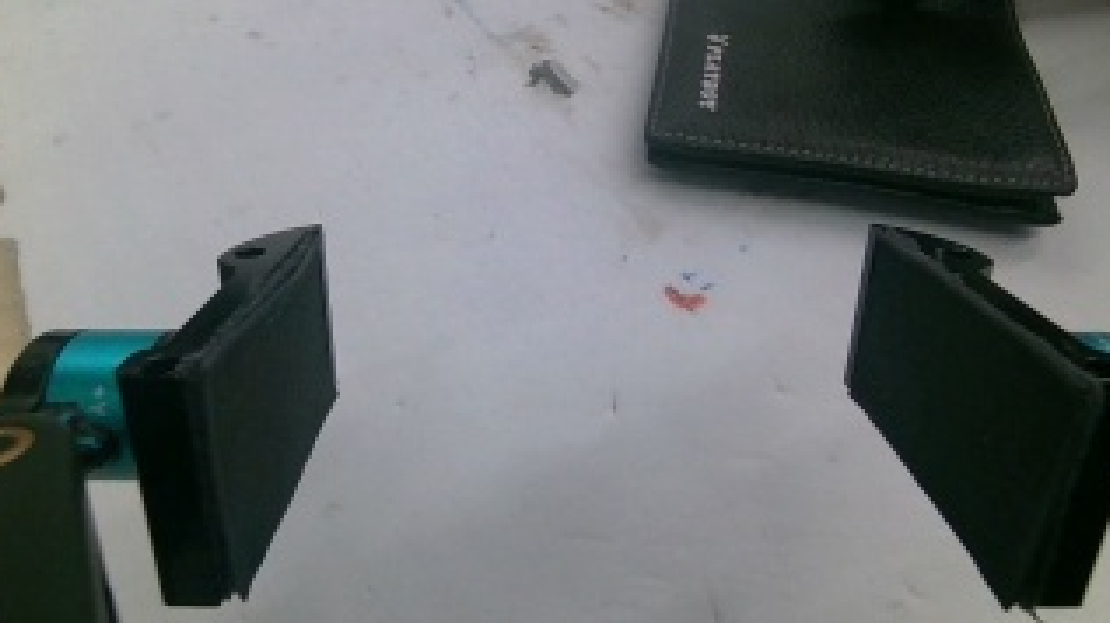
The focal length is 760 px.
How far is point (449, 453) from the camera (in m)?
0.149
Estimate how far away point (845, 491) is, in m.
0.144
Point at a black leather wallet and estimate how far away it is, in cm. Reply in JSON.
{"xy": [821, 85], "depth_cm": 19.4}
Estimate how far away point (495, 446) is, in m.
0.150
